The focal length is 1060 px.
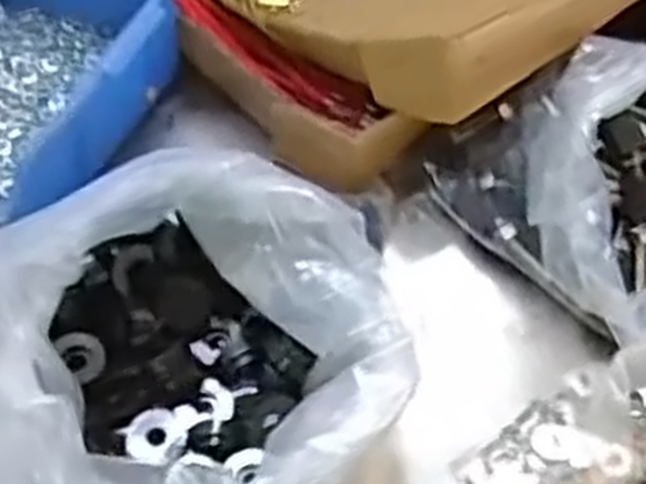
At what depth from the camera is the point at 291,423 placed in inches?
13.46

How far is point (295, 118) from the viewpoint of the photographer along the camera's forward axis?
1.340 ft

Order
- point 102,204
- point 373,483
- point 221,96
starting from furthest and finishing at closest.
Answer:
point 221,96, point 373,483, point 102,204

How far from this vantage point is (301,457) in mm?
321

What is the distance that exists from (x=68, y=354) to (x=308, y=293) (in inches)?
3.33

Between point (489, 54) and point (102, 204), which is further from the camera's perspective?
point (489, 54)

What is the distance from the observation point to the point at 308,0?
483 mm

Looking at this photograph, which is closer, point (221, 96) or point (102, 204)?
point (102, 204)

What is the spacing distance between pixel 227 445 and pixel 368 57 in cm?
15.1

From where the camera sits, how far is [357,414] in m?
0.33

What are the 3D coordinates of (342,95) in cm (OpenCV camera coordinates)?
(0.8, -6.2, 44.0)

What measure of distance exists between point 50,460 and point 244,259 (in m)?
0.10

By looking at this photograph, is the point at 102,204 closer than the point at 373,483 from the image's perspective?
Yes

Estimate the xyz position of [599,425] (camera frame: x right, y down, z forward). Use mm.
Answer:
(94, 62, 369)

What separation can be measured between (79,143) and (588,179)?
18.7 cm

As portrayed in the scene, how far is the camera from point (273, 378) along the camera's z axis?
1.201 feet

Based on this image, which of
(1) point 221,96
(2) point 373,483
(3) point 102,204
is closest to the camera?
(3) point 102,204

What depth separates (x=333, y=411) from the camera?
13.22 inches

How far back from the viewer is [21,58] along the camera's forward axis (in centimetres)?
46.1

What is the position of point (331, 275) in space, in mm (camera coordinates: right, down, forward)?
(3, 11, 362)

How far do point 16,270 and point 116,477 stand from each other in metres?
0.07

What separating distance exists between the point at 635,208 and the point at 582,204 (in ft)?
0.17

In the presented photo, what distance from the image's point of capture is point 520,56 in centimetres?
38.8
